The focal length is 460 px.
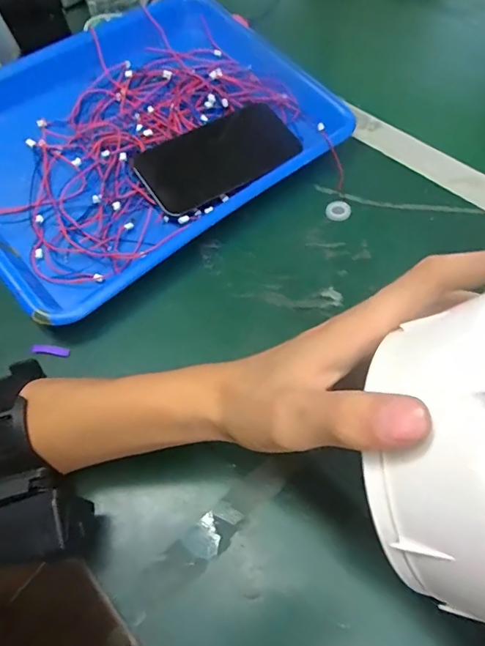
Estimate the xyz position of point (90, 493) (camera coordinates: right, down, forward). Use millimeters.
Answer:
(-88, 99, 265)

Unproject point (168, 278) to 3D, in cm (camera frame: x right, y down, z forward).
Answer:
(-5.5, -3.3, 34.4)

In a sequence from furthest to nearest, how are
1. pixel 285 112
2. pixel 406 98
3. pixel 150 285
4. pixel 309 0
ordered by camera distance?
1. pixel 406 98
2. pixel 309 0
3. pixel 285 112
4. pixel 150 285

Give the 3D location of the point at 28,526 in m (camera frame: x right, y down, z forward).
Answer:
(-0.111, 0.105, 0.237)

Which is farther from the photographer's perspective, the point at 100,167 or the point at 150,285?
the point at 100,167

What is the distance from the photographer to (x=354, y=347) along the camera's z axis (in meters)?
0.20

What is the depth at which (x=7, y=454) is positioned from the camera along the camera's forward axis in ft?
0.81

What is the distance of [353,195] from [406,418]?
0.973 ft

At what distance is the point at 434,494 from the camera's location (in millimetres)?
143

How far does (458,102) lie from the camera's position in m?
1.08

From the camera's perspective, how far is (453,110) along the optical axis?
1.10 metres

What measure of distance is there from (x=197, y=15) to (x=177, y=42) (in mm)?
37

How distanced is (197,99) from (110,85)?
8.4cm

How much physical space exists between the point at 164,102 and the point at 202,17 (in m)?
0.13

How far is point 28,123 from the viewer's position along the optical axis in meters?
0.42

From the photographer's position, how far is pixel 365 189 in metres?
0.40

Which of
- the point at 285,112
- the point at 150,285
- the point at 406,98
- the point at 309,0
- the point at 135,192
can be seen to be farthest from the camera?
the point at 406,98

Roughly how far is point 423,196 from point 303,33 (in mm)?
689

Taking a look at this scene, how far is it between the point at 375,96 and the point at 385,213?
0.83 meters

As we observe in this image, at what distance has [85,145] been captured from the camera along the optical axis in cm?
40.6

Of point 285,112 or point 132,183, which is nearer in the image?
point 132,183

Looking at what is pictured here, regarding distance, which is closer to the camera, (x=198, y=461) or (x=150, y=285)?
(x=198, y=461)

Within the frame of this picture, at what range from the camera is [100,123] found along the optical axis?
0.42 meters
